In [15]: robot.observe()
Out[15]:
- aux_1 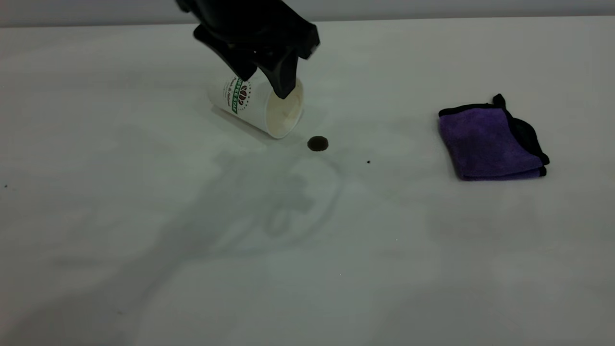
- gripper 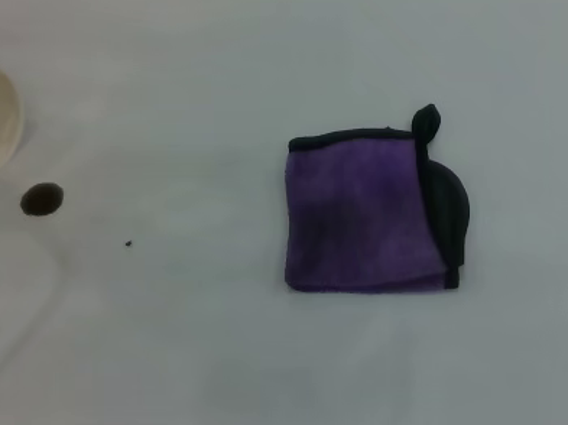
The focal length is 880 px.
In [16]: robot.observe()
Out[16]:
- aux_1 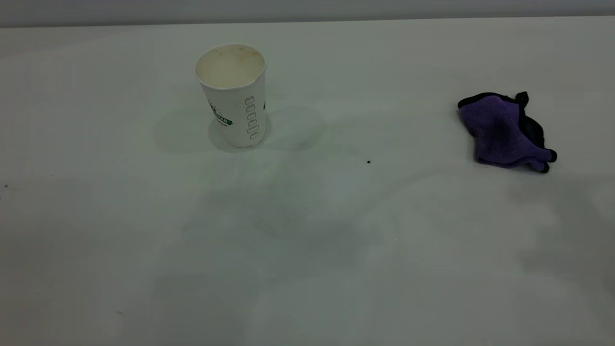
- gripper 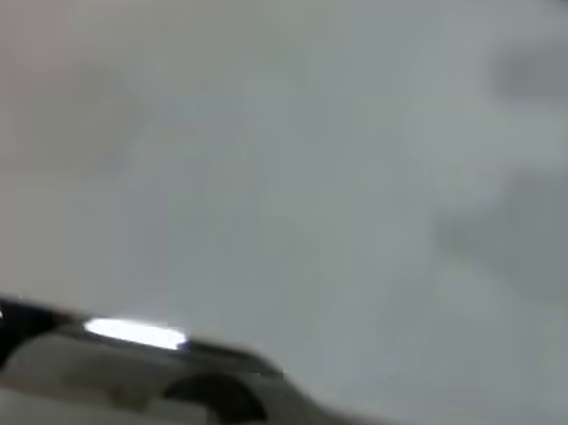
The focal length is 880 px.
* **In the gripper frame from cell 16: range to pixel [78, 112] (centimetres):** 49.7
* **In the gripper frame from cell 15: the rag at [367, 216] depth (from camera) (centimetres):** 57.5
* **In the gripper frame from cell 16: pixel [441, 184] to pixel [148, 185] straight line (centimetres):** 16.1
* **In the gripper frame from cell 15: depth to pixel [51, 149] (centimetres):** 64.9
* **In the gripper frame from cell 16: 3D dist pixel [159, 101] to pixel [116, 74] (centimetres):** 2.8
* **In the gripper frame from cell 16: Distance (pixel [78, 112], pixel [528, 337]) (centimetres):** 27.4
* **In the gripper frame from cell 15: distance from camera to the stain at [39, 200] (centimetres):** 62.2
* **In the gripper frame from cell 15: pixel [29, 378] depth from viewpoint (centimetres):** 54.1
